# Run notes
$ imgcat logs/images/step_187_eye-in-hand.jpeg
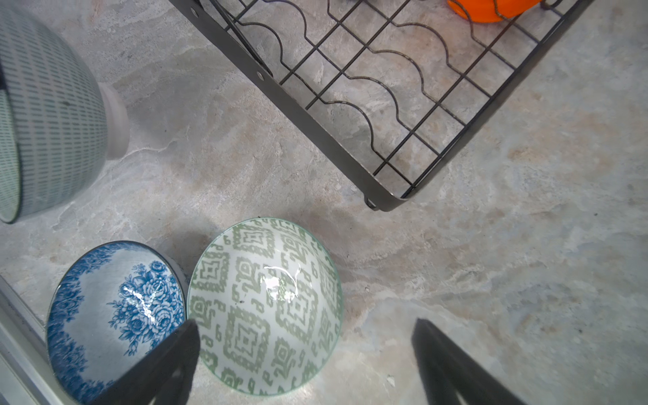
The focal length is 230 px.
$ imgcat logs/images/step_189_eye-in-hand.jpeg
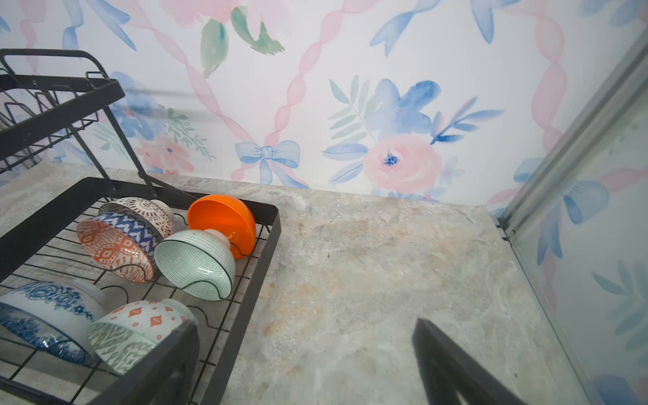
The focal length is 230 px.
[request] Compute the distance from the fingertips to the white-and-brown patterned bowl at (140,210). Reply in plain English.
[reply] The fingertips are 33.3 cm from the white-and-brown patterned bowl at (140,210).
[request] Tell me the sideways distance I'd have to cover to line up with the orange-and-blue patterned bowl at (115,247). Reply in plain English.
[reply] About 30.7 cm left, I think.
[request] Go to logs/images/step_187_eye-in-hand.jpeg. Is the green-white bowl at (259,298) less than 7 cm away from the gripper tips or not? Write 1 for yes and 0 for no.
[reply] 0
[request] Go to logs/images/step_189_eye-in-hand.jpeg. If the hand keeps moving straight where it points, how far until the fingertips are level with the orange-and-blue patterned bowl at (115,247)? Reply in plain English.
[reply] About 24.1 cm.
